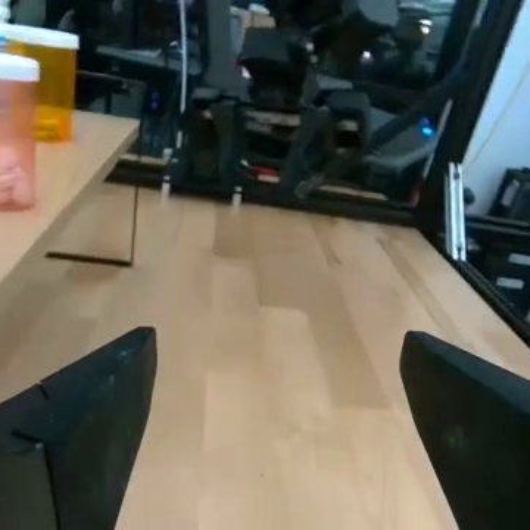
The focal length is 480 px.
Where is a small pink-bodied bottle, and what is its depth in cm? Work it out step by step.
Location: (3, 72)
Edges: (2, 53), (2, 209)
Apparent size = 209 - 53 = 156 px
True size ~ 6.4 cm
Depth = focal length * true size / apparent size = 480 * 6.4 / 156 = 19.7 cm
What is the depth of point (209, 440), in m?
0.31
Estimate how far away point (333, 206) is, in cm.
81.2
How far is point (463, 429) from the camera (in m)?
0.08
